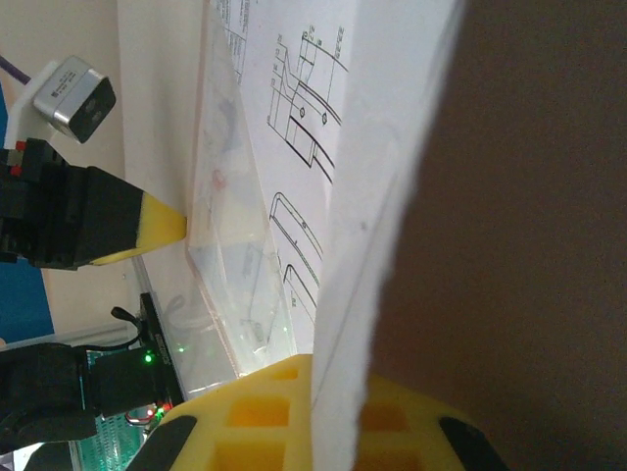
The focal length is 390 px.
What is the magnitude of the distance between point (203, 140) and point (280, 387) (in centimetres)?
16.9

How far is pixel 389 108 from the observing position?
89 millimetres

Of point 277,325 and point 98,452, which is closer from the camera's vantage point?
point 277,325

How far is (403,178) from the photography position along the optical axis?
8.7cm

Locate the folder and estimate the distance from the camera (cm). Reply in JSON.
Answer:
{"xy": [529, 245], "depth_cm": 6.5}

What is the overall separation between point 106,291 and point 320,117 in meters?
0.73

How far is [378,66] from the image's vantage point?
9.0cm

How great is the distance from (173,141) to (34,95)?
8.3cm

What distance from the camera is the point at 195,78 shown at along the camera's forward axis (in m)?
0.21

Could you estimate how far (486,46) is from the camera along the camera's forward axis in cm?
6.7

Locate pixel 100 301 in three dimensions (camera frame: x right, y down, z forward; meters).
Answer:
(-0.395, 0.124, 0.715)

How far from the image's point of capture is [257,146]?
0.499 ft

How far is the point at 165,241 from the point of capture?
0.827 feet

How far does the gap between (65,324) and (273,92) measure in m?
0.74

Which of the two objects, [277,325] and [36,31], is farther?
[36,31]

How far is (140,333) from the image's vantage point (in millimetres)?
448

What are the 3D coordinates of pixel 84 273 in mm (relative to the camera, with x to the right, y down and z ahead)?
(-393, 65, 662)
